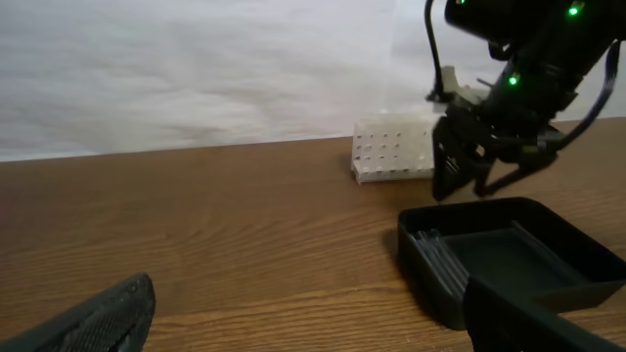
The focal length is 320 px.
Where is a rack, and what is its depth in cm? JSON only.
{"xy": [392, 147], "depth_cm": 48.1}
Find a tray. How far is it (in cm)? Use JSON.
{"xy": [548, 220], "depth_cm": 35.9}
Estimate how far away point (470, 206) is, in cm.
36.8
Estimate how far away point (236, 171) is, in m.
0.532
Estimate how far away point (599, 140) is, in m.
0.653
